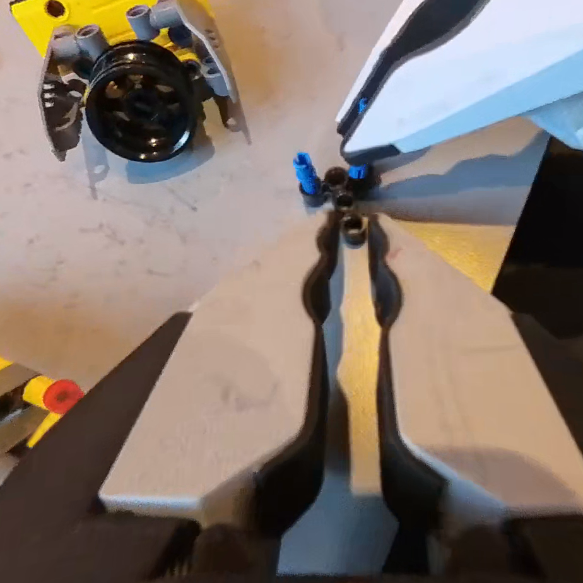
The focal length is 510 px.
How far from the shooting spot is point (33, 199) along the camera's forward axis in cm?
18.2

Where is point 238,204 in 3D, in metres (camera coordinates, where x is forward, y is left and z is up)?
(0.165, 0.016, 0.029)

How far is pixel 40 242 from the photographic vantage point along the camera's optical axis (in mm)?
177

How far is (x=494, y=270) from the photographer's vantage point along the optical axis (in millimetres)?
142

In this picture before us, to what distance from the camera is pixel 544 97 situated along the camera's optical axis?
10.0cm

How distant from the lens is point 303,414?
0.251 feet

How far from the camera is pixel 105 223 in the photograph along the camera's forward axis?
17.4 centimetres

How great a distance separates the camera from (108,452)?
75 mm

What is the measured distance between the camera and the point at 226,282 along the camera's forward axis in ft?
0.346

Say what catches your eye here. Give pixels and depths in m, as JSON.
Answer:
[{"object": "black wheel", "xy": [137, 65], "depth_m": 0.144}]
